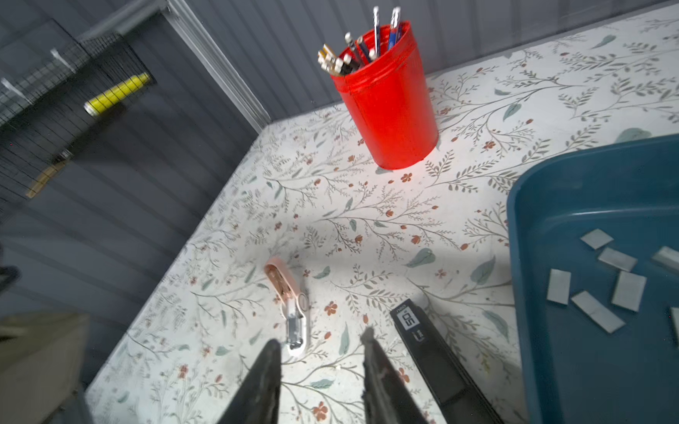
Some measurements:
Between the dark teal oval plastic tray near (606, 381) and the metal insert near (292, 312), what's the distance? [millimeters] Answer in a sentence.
A straight line from the dark teal oval plastic tray near (606, 381) to the metal insert near (292, 312) would be 272 millimeters long.
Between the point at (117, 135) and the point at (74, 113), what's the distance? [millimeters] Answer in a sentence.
A straight line from the point at (117, 135) to the point at (74, 113) would be 78 millimeters long.
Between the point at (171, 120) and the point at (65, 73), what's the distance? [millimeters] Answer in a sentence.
A straight line from the point at (171, 120) to the point at (65, 73) would be 200 millimeters long.
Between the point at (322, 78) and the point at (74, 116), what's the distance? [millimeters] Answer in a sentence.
A straight line from the point at (322, 78) to the point at (74, 116) would be 522 millimeters long.
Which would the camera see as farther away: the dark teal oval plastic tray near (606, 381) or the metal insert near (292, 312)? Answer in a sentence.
Looking at the dark teal oval plastic tray near (606, 381) and the metal insert near (292, 312), the one further back is the metal insert.
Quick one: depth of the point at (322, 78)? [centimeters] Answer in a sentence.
Seen from the camera, the point at (322, 78) lies at a depth of 64.0 centimeters.
